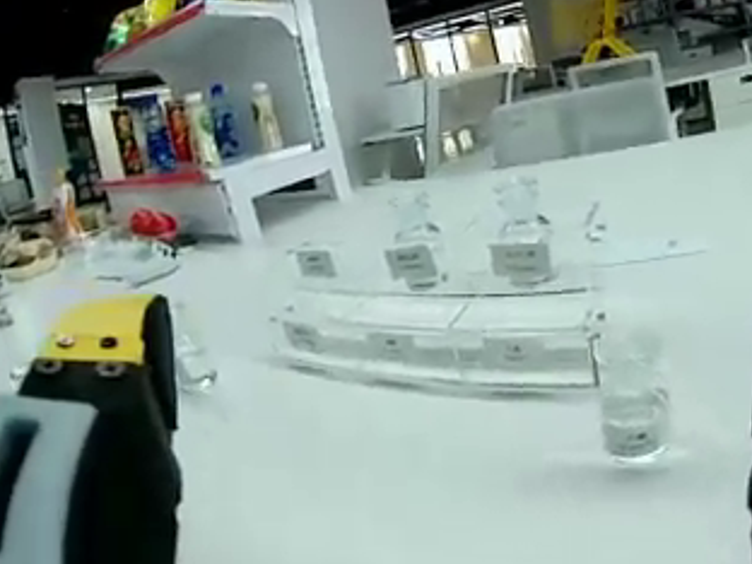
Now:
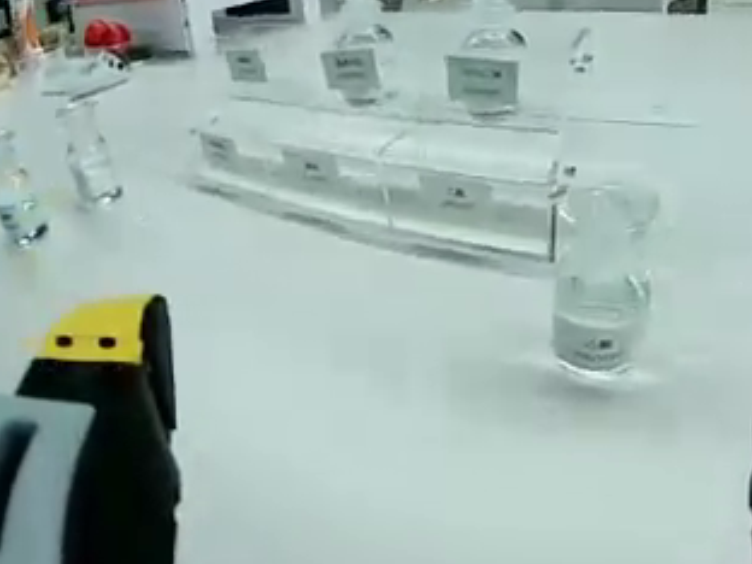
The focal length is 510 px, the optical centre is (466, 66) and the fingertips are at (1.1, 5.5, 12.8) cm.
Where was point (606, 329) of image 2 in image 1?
[641, 425]
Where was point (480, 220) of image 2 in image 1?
[536, 365]
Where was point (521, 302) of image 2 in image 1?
[576, 420]
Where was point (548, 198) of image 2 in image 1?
[587, 341]
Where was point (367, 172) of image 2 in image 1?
[438, 341]
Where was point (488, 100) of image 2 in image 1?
[527, 273]
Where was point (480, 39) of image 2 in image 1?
[514, 228]
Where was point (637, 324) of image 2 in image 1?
[664, 418]
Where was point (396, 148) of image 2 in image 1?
[460, 322]
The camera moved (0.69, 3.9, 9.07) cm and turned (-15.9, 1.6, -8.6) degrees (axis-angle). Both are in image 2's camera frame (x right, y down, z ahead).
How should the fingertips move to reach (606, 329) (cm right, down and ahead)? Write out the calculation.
In image 1: (641, 425)
Lens distortion: too large to triangulate
Depth ≈ 18.5 cm
Right of the camera ≈ 5.8 cm
Down from the camera ≈ 10.9 cm
From the fingertips = (right, down, depth) - fingertips = (5.8, 10.9, 18.5) - (1.1, 5.5, 12.8) = (4.7, 5.4, 5.7) cm
Would closing now pinch that exact spot? no
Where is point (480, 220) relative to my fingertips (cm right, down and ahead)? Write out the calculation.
In image 1: (536, 365)
Lens distortion: too large to triangulate
Depth ≈ 30.5 cm
Right of the camera ≈ 0.9 cm
Down from the camera ≈ 9.6 cm
From the fingertips = (right, down, depth) - fingertips = (0.9, 9.6, 30.5) - (1.1, 5.5, 12.8) = (-0.2, 4.1, 17.7) cm
Would closing now pinch that exact spot? no
